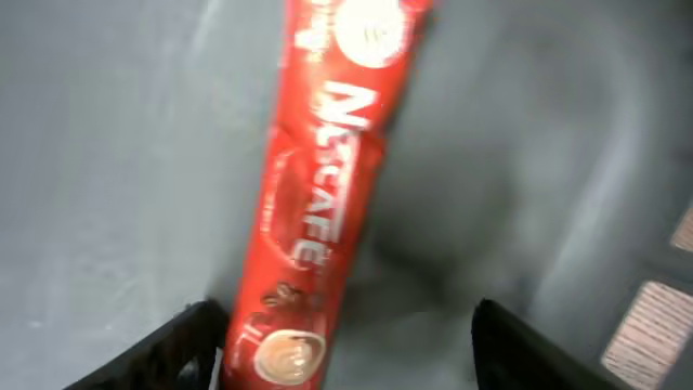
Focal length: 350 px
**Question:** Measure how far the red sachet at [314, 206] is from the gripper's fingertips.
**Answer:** Roughly 0.036 metres.

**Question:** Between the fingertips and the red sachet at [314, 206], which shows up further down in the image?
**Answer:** The fingertips.

